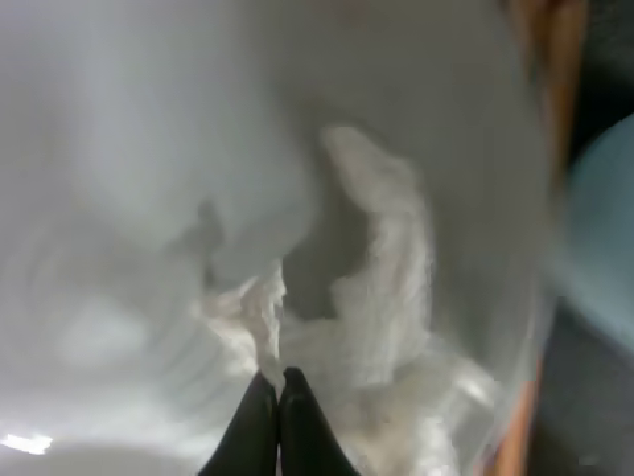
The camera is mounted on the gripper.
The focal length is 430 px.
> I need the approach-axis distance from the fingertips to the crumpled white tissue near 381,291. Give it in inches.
roughly 0.7 in
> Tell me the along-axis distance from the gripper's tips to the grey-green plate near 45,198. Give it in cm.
roughly 1.7 cm
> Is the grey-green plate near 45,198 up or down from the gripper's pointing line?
up
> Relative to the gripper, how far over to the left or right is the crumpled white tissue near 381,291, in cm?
right: 2.5 cm
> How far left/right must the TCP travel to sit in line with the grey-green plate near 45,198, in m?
left: 0.051 m
